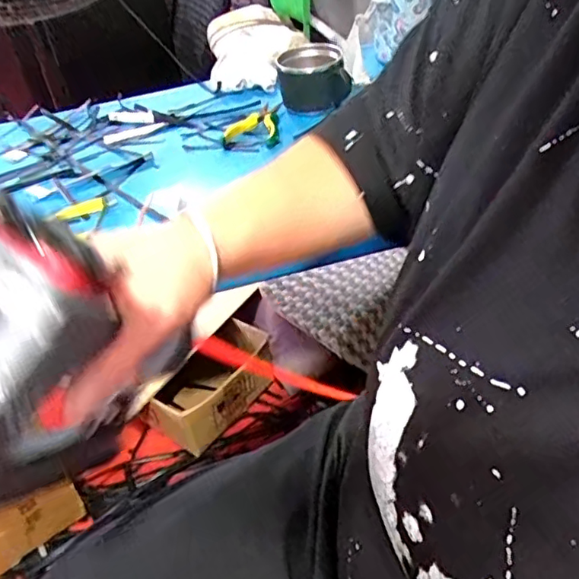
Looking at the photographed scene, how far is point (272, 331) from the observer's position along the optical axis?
1.090m

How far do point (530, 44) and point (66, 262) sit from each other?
20.5cm

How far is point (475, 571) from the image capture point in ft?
0.681

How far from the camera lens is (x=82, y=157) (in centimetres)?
89.6

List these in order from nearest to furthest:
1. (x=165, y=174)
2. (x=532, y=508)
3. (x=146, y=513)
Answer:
(x=532, y=508), (x=146, y=513), (x=165, y=174)

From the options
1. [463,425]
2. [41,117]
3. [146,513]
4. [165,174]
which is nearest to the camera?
[463,425]

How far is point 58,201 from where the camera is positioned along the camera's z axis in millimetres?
816

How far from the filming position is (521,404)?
20.0 cm

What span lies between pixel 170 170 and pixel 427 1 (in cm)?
50.9

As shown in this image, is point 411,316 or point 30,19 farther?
point 30,19

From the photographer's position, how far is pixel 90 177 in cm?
82.7

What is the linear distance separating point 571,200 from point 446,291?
0.200 feet

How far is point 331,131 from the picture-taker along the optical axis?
41.0 centimetres

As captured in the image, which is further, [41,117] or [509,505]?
[41,117]

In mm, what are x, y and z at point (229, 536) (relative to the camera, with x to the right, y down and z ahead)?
(-41, 169, 388)

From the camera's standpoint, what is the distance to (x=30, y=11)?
1.083m

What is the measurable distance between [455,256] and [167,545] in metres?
0.284

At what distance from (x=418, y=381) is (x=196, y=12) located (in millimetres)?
2679

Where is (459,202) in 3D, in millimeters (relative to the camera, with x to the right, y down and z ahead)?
(75, -38, 247)

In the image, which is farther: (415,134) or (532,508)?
(415,134)

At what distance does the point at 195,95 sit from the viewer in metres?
1.038

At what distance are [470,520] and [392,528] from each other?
58 millimetres

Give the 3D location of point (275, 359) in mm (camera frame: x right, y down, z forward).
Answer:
(-27, 136, 1098)
